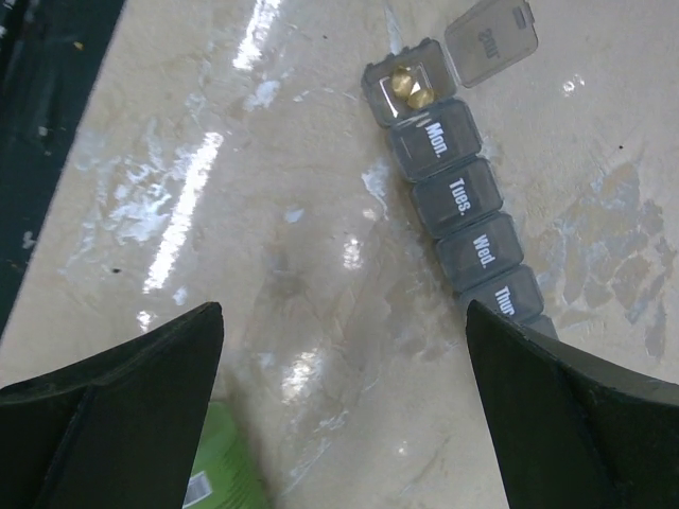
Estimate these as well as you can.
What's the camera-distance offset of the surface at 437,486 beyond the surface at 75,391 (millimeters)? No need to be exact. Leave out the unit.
169
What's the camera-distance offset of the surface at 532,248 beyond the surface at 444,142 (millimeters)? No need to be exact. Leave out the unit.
36
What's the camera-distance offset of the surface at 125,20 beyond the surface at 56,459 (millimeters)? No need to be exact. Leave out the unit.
126
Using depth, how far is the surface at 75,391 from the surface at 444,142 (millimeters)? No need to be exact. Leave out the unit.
168
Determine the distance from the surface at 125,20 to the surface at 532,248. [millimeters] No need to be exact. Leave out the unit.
230
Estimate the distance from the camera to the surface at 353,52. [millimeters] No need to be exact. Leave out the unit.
202
